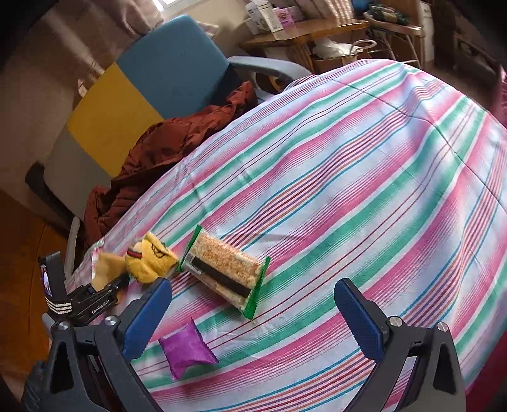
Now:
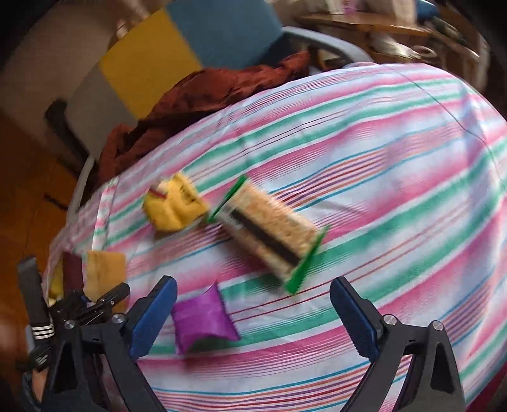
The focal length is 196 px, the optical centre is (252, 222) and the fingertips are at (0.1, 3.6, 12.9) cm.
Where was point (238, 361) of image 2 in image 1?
[222, 380]
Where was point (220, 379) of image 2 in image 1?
[212, 397]
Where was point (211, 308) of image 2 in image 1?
[191, 339]
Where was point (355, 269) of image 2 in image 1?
[300, 289]
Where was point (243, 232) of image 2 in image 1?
[203, 276]
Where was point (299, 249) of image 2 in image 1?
[247, 282]
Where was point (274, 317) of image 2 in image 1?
[242, 339]
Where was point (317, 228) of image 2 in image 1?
[260, 262]
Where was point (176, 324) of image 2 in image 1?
[167, 356]
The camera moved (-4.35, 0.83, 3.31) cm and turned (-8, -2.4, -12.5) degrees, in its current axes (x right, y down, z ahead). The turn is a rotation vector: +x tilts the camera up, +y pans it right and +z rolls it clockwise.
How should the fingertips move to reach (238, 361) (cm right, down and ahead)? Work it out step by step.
Match in image 1: (222, 380)
Lens distortion: too large to triangulate
Depth ≈ 13.9 cm
Right of the camera ≈ -1.3 cm
Down from the camera ≈ 12.2 cm
Offset = (right, down, depth) − fingertips = (-1.3, 12.2, 13.9) − (0.1, 3.6, 12.9) = (-1.4, 8.6, 1.0) cm
Between the fingers? no
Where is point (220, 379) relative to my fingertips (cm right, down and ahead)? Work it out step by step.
Match in image 1: (212, 397)
Lens distortion: too large to triangulate
Depth ≈ 13.5 cm
Right of the camera ≈ -3.0 cm
Down from the camera ≈ 14.6 cm
Offset = (right, down, depth) − fingertips = (-3.0, 14.6, 13.5) − (0.1, 3.6, 12.9) = (-3.1, 11.0, 0.6) cm
Between the fingers? no
